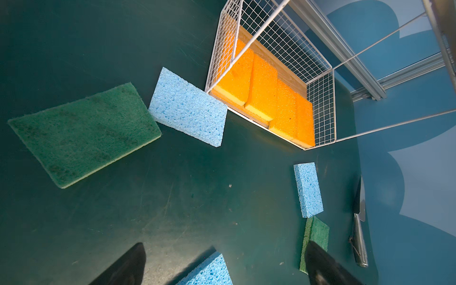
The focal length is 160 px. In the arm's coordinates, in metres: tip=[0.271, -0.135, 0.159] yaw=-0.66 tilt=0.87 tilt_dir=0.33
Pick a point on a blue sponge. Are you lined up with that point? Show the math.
Blue sponge: pixel (182, 107)
Where the gripper would land if lowered vertically: (165, 213)
Offset right in the image ≈ 0.010 m
Offset up in the image ≈ 0.141 m
Image right, in the arm's axes = (cos(yaw), sin(yaw)) = (cos(-0.66), sin(-0.66)) = (0.790, -0.613)
Image up, in the arm's axes = (-sin(yaw), cos(yaw)) = (0.613, 0.790)
Move = offset right * image right + offset up * image up = 0.010 * (0.790, -0.613) + 0.141 * (0.613, 0.790) = (0.094, 0.105) m
Target = tip + move = (0.271, -0.135) + (0.094, 0.105) = (0.365, -0.030) m
Length of the move = sqrt(0.094^2 + 0.105^2) = 0.141 m
Lined up (within 0.02 m)? 0.141 >= 0.02, so no
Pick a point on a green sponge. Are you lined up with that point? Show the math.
Green sponge: pixel (78, 135)
Where the gripper would land if lowered vertically: (165, 213)
Offset right in the image ≈ -0.098 m
Offset up in the image ≈ 0.081 m
Image right, in the arm's axes = (cos(yaw), sin(yaw)) = (cos(-0.66), sin(-0.66)) = (0.790, -0.613)
Image up, in the arm's axes = (-sin(yaw), cos(yaw)) = (0.613, 0.790)
Move = offset right * image right + offset up * image up = -0.098 * (0.790, -0.613) + 0.081 * (0.613, 0.790) = (-0.028, 0.124) m
Target = tip + move = (0.271, -0.135) + (-0.028, 0.124) = (0.243, -0.011) m
Length of the move = sqrt((-0.028)^2 + 0.124^2) = 0.127 m
Lined up (within 0.02 m)? 0.127 >= 0.02, so no
